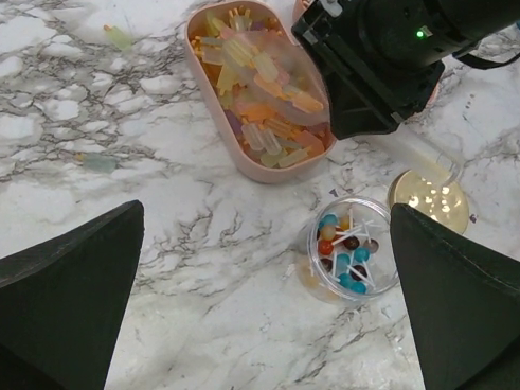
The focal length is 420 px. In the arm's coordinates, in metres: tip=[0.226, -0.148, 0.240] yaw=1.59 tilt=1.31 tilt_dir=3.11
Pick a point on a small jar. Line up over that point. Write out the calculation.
Small jar: pixel (351, 250)
Where the gripper would land: (221, 292)
Error right in the image ≈ 0.115 m
Error up in the image ≈ 0.039 m
Image right, in the arm's axes = (cos(yaw), sin(yaw)) = (cos(1.59), sin(1.59)) = (-0.019, 1.000)
Image up, in the arm's axes = (-sin(yaw), cos(yaw)) = (-1.000, -0.019)
Move = error right × image right + error up × image up = 0.115 × (-0.019, 1.000) + 0.039 × (-1.000, -0.019) = (-0.041, 0.114) m
Target = tip + move = (0.226, -0.148) + (-0.041, 0.114) = (0.185, -0.034) m
Distance to move = √((-0.041)² + 0.114²) = 0.121 m
Lined up before the move (within 0.02 m)? 0.121 ≥ 0.02, so no
